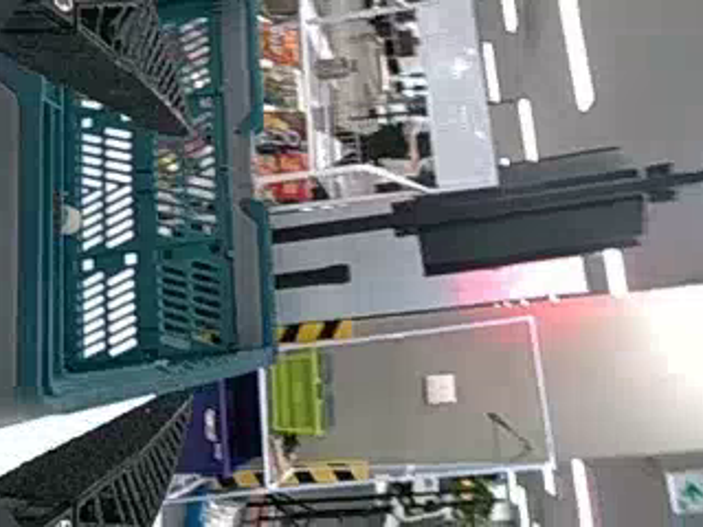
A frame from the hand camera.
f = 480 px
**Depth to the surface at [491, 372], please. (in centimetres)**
210 centimetres

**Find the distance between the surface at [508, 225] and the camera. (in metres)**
1.49 metres

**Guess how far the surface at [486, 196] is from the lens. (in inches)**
58 inches

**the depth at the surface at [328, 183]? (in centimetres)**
148 centimetres

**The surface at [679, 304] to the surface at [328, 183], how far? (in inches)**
65 inches

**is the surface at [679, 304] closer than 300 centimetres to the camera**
Yep

